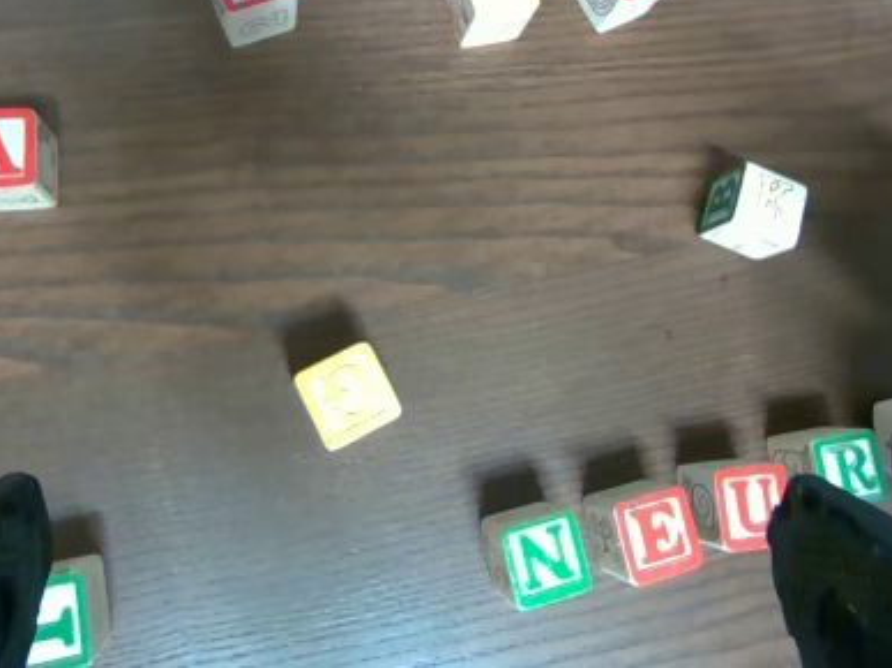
Question: Excluding the object nearer the right edge of the view, which one remains, the pale cube at (754, 199) or the yellow-faced cube at (349, 399)?
Answer: The yellow-faced cube.

Question: In a list sorted by increasing x-coordinate, would an object exactly at the image centre come before or after the pale cube at (754, 199)?
Answer: Before.

Question: Scanning the photo bottom row first and moving up, which gets encountered later, the yellow-faced cube at (349, 399) or the pale cube at (754, 199)?
Answer: The pale cube.

